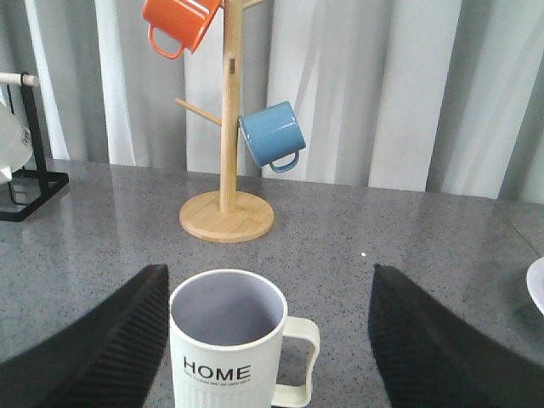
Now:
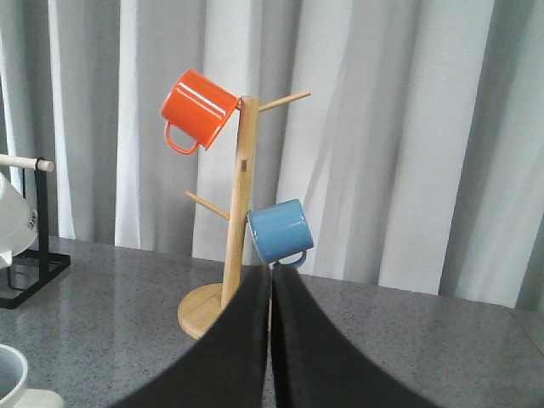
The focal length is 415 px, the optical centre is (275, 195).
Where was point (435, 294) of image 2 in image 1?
[422, 191]
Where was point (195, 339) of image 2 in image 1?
[198, 238]
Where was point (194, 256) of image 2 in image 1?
[189, 170]
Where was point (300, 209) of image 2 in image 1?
[291, 111]
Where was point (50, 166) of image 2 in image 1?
[35, 80]
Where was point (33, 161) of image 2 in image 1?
[17, 76]
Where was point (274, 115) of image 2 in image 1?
[258, 19]
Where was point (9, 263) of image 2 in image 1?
[10, 179]
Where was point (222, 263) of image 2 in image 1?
[217, 173]
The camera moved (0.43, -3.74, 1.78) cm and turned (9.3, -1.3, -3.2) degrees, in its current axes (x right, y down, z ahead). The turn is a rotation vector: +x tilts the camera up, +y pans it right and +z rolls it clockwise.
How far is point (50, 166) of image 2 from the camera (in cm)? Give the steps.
Match in image 1: (35, 80)
Lens distortion: small
Without the rotation = (35, 80) rotated by (-9.3, 1.3, 3.2) degrees = (60, 139)
Shift in y = 139 - 166 = -27 px
Pixels from centre = 139 - 195 = -56 px
Depth = (focal length * move down - pixels from centre * move ahead) / shift = (415 * (-3.74) - (-56) * 1.78) / (-27) = (-1552.1 - (-99.68)) / (-27) = -1452.42 / (-27) = 53.8 cm
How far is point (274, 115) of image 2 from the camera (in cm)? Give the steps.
Match in image 1: (258, 19)
Lens distortion: small
Without the rotation = (258, 19) rotated by (-9.3, 1.3, 3.2) degrees = (276, 94)
Shift in y = 94 - 115 = -21 px
Pixels from centre = 94 - 195 = -101 px
Depth = (focal length * move down - pixels from centre * move ahead) / shift = (415 * (-3.74) - (-101) * 1.78) / (-21) = (-1552.1 - (-179.78)) / (-21) = -1372.32 / (-21) = 65.3 cm
